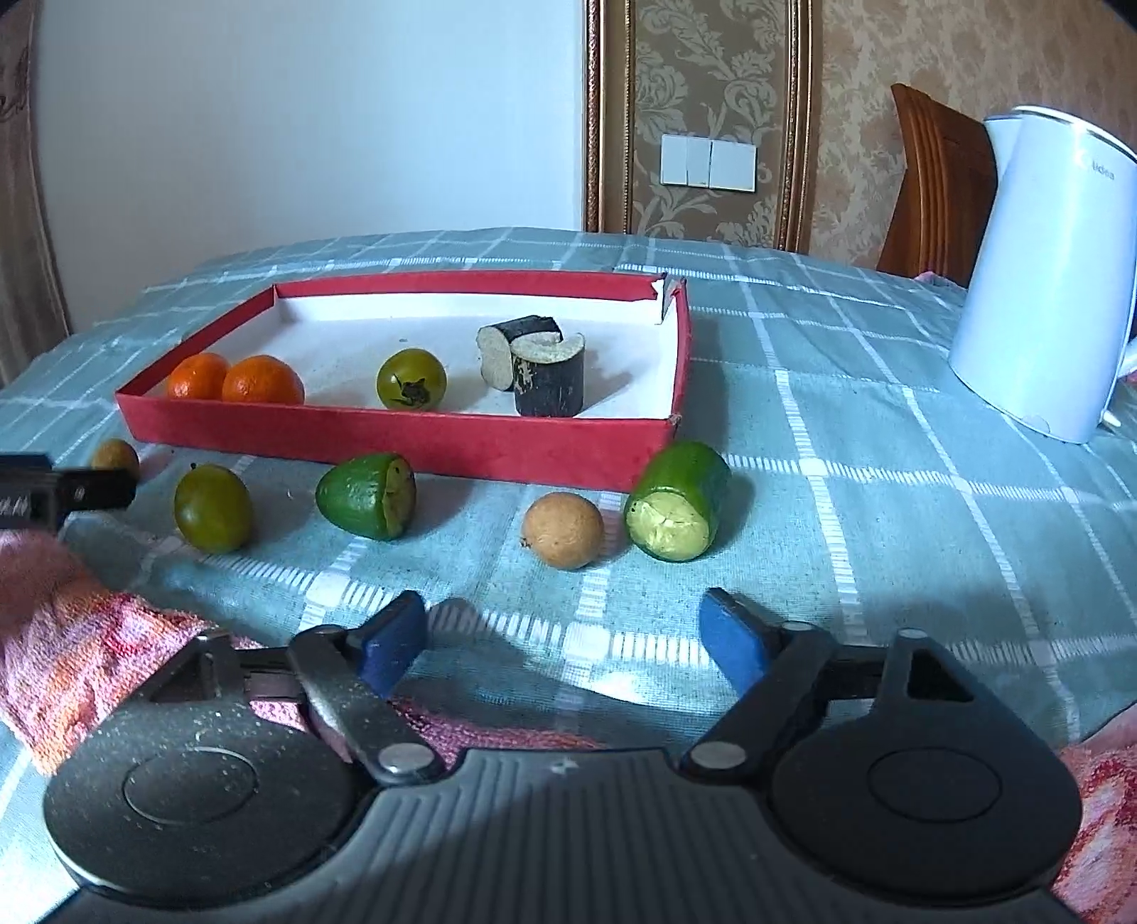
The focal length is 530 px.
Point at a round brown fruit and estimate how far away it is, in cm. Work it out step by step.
Pixel: (562, 527)
Edge pixels: (523, 520), (603, 540)
Apparent size = sqrt((603 - 523)**2 + (540 - 520)**2) = 82 px
True size ~ 2.7 cm
Depth = focal length * true size / apparent size = 530 * 2.7 / 82 = 17.5 cm
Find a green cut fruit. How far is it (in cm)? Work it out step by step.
Pixel: (673, 508)
Edge pixels: (660, 560), (690, 440)
Apparent size = sqrt((690 - 660)**2 + (560 - 440)**2) = 124 px
True size ~ 4.3 cm
Depth = focal length * true size / apparent size = 530 * 4.3 / 124 = 18.4 cm
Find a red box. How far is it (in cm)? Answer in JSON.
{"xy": [337, 328], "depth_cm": 36.0}
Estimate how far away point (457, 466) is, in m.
0.212
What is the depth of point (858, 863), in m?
0.035
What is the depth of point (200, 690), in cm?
7.1
